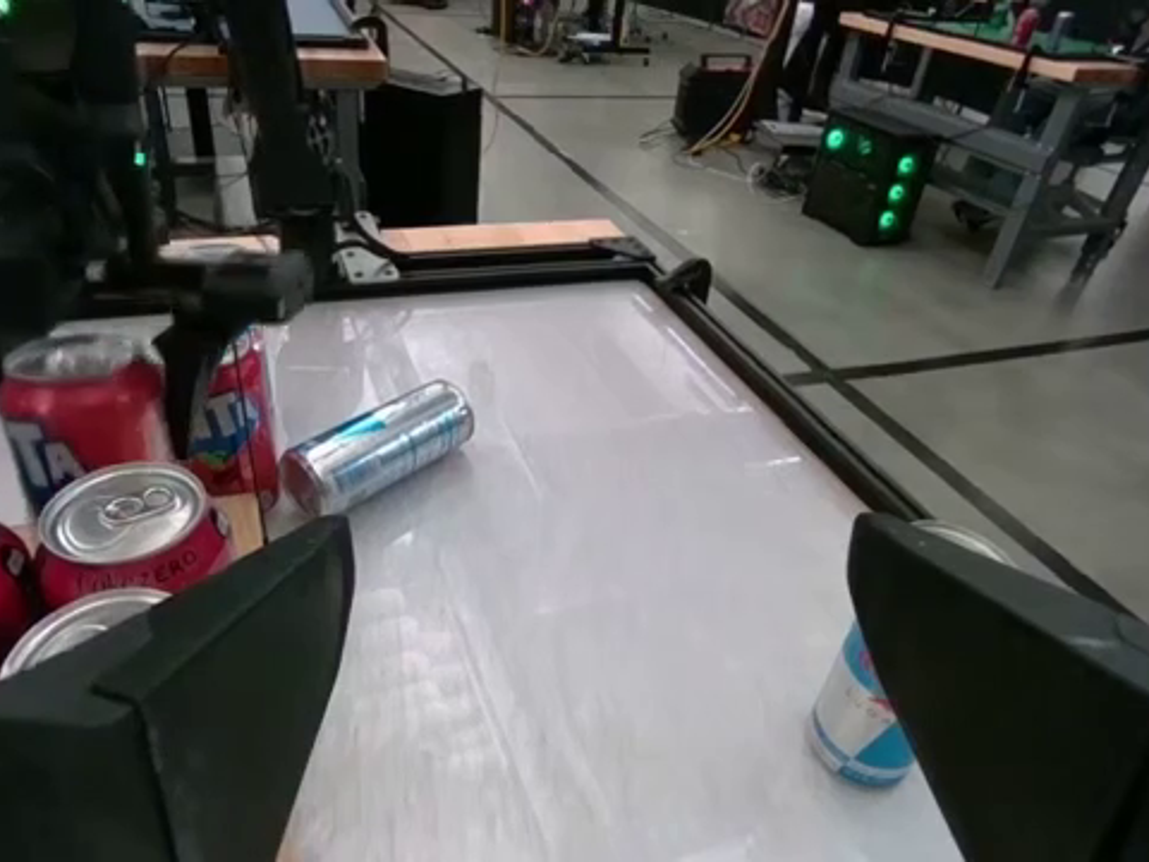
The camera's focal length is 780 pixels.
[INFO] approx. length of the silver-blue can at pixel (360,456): 139 mm.
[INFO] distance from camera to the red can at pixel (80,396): 318 mm.
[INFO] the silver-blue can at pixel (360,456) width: 50 mm.
